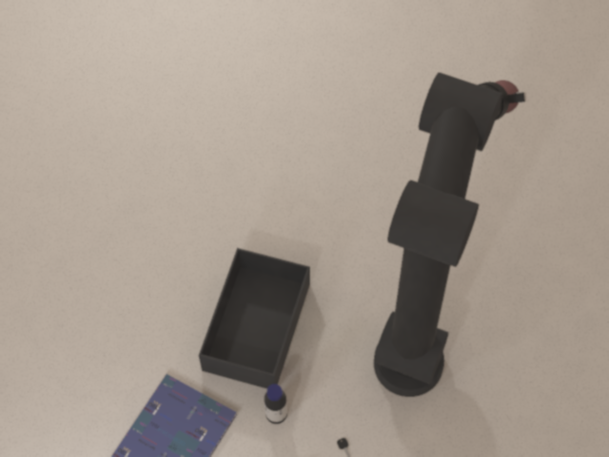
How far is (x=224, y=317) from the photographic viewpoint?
2.579m

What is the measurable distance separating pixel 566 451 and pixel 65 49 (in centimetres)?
147.0

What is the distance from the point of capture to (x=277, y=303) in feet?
8.509

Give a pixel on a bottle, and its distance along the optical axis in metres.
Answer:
(275, 405), 2.385 metres

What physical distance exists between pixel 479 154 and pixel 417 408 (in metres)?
0.624

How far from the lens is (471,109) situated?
2128mm

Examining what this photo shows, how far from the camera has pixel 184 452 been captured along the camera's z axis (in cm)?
242.8

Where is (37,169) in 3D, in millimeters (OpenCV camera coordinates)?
(-599, -131, 2759)

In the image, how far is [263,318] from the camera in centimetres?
257.7

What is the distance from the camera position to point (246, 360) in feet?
8.309

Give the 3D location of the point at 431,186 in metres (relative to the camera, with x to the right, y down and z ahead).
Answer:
(0.208, -0.069, 2.009)

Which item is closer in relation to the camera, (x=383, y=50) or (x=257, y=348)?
(x=257, y=348)

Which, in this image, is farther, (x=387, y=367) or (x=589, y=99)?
(x=589, y=99)

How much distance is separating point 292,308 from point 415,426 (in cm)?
35.7

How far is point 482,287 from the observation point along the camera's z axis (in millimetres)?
2610

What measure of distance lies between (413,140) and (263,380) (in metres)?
0.681

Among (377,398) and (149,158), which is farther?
(149,158)

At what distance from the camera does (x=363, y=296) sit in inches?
102.45
